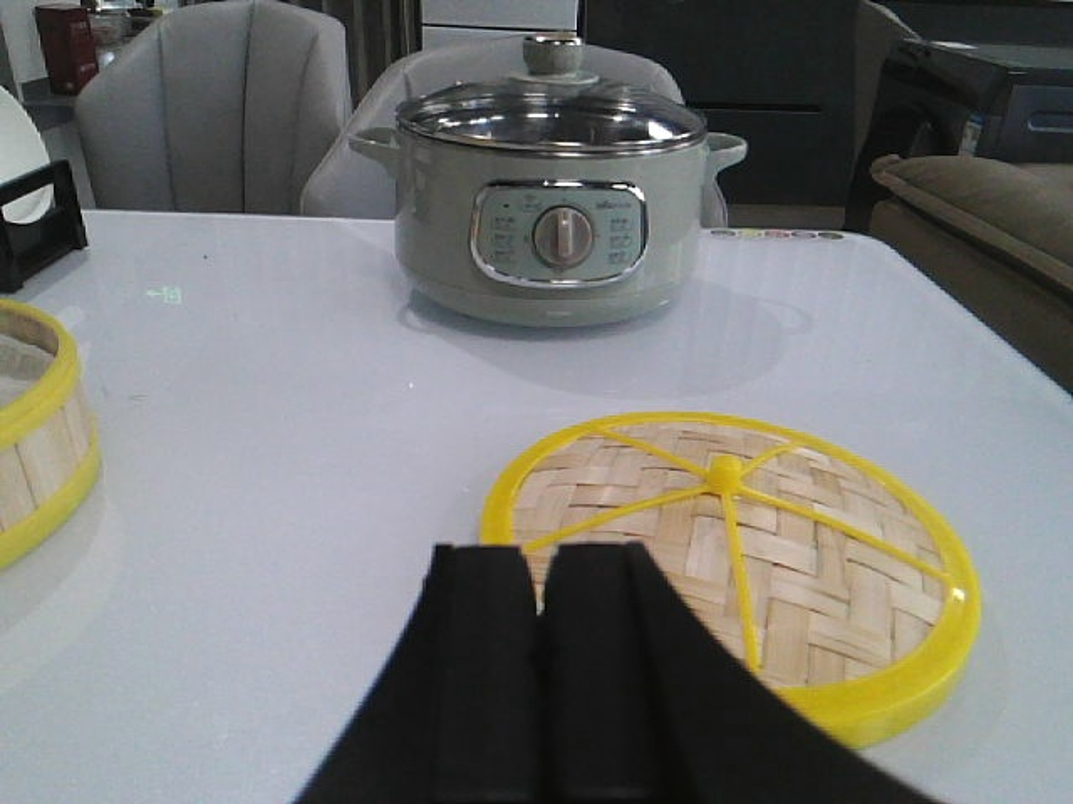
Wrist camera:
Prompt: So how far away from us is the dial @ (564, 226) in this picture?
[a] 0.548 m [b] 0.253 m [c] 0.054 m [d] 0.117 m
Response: a

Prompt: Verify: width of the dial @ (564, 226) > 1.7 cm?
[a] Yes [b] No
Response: a

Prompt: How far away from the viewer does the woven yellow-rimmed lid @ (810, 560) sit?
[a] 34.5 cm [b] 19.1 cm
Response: a

